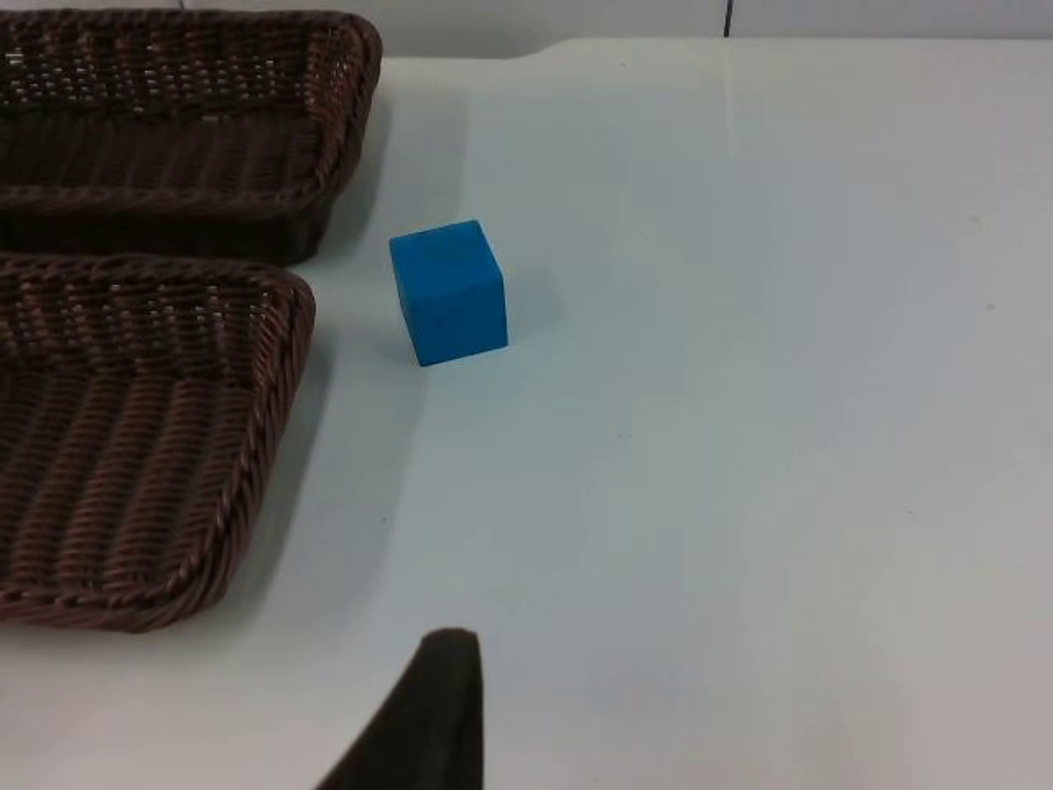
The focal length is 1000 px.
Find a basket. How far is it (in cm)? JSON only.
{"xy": [152, 369], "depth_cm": 51.0}
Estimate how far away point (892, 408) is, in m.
0.494
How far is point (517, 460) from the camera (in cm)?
48.2
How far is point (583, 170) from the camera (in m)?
0.627
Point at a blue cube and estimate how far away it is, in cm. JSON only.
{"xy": [448, 275], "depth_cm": 49.6}
